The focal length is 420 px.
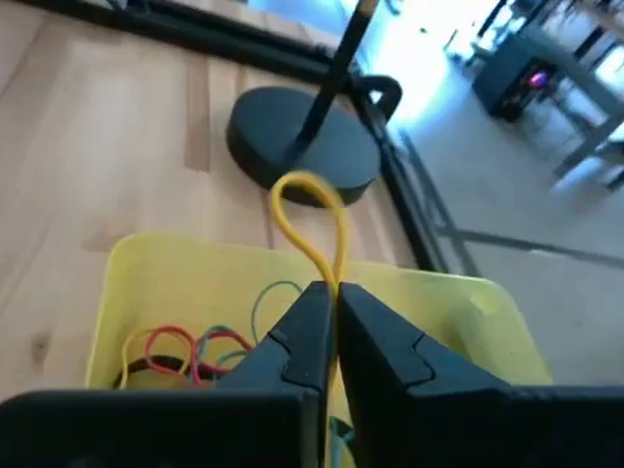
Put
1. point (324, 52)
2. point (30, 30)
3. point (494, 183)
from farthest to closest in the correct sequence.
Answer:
point (494, 183) > point (324, 52) > point (30, 30)

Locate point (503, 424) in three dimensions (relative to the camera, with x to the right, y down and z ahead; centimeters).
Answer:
(1.7, 1.7, 3.8)

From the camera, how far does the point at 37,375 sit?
209 mm

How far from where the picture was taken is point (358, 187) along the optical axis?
38.6 centimetres

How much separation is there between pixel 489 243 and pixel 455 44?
2385mm

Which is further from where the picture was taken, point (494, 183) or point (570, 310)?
point (494, 183)

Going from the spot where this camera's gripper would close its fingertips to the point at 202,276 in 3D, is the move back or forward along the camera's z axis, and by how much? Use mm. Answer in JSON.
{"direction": "forward", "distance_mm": 127}

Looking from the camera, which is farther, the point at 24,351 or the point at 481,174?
the point at 481,174

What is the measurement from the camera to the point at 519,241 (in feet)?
6.869

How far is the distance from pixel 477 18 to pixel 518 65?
1.025 metres

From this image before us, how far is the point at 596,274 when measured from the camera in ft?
7.067

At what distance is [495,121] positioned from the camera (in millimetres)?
3063

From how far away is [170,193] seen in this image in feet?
1.067

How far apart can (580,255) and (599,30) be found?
1805 millimetres

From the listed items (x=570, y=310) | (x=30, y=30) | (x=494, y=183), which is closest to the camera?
(x=30, y=30)

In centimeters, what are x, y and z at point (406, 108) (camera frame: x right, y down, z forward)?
(58.2, -77.8, 264.4)

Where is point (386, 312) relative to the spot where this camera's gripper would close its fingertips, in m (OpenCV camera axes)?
(0.008, -0.002, -0.022)

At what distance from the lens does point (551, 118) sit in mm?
3218

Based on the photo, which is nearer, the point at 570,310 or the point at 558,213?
the point at 570,310

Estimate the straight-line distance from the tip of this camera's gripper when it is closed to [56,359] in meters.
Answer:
0.184

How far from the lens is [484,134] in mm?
2830

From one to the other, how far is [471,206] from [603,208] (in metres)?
1.238

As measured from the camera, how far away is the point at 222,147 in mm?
386

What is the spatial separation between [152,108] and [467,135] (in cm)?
262.9

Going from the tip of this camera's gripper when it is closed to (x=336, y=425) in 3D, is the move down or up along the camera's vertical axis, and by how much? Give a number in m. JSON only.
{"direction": "down", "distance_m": 0.087}

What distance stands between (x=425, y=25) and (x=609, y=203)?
208.3 centimetres

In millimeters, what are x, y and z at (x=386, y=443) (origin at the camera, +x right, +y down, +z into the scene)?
(12, 34, 69)
